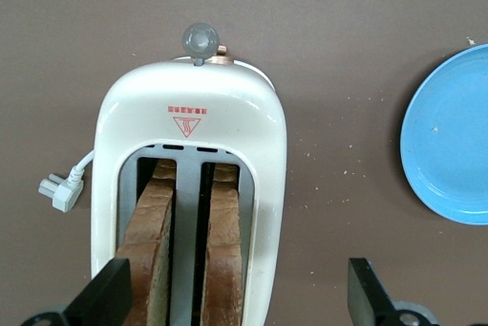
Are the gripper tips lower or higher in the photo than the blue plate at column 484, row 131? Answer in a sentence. In the photo, the gripper tips appear lower than the blue plate at column 484, row 131.
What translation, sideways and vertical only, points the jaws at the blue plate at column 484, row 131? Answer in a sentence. I'd say 25.4 centimeters to the right and 3.5 centimeters up.
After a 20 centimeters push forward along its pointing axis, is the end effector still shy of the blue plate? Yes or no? Yes.
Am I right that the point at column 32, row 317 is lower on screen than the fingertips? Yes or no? Yes.
